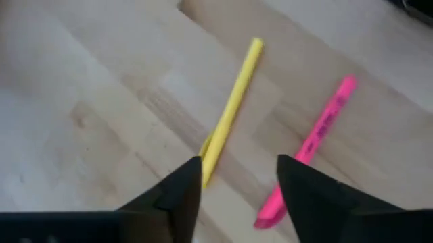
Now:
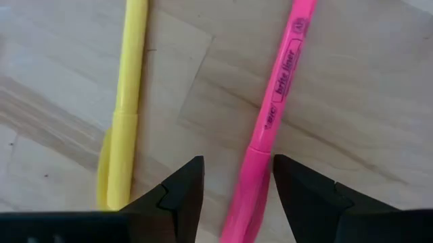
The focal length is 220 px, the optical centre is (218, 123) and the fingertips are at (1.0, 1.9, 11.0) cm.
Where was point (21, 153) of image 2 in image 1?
[156, 131]
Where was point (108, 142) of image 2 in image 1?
[208, 137]
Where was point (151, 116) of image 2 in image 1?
[237, 129]
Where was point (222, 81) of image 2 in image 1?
[285, 119]
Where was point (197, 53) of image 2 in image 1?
[273, 100]
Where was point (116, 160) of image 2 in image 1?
[212, 149]
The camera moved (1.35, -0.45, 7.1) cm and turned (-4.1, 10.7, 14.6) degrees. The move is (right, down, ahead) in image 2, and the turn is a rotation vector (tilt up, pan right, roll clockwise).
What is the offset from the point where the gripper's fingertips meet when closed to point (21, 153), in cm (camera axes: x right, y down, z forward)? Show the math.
In image 1: (156, 131)
Lens distortion: small
Without the rotation = (156, 131) rotated by (4.1, -10.7, -14.6) degrees = (112, 137)
Shift in x = 112 - 21 = 91 px
Pixels from centre = 112 - 218 = -106 px
Depth = (focal length · move right - pixels from centre · move ahead) / shift = (220 · 1.35 - (-106) · 7.1) / 91 = (297 - (-752.6)) / 91 = 1049.6 / 91 = 11.5 cm
Right of the camera = (x - centre x) · depth / focal length = (21 - 218) · 11.5 / 220 = -10.3 cm
Down from the camera = (y - centre y) · depth / focal length = (153 - 123) · 11.5 / 220 = 1.6 cm
Offset = (right, down, depth) - fingertips = (-10.3, 1.6, 11.5) - (1.0, 1.9, 11.0) = (-11.3, -0.3, 0.5) cm
Between the fingers? no
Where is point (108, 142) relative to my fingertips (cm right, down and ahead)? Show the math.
In image 1: (208, 137)
Lens distortion: small
Without the rotation = (208, 137) rotated by (4.1, -10.7, -14.6) degrees = (168, 129)
Shift in x = 168 - 108 = 60 px
Pixels from centre = 168 - 218 = -50 px
Depth = (focal length · move right - pixels from centre · move ahead) / shift = (220 · 1.35 - (-50) · 7.1) / 60 = (297 - (-355)) / 60 = 652 / 60 = 10.9 cm
Right of the camera = (x - centre x) · depth / focal length = (108 - 218) · 10.9 / 220 = -5.5 cm
Down from the camera = (y - centre y) · depth / focal length = (142 - 123) · 10.9 / 220 = 0.9 cm
Offset = (right, down, depth) - fingertips = (-5.5, 0.9, 10.9) - (1.0, 1.9, 11.0) = (-6.5, -1.0, -0.1) cm
Between the fingers? no
